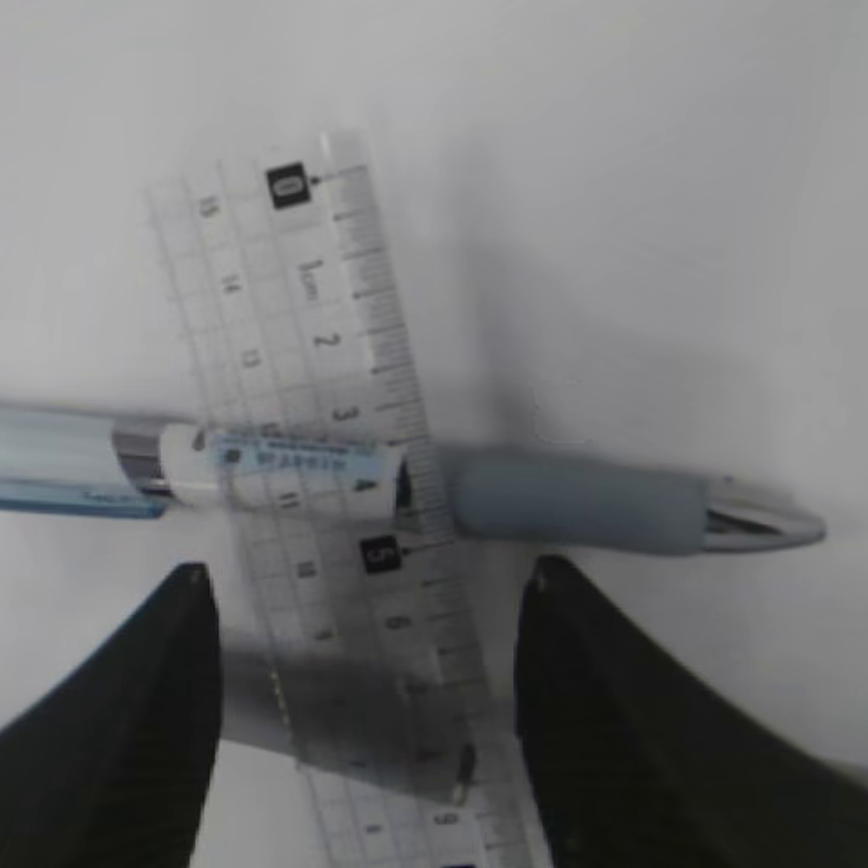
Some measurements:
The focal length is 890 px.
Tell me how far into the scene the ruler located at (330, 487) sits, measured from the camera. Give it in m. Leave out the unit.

0.119

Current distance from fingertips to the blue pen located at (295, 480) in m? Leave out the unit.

0.017

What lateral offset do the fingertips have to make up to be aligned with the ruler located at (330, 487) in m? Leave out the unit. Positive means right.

-0.004

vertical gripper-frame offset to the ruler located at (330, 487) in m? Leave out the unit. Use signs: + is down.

-0.013

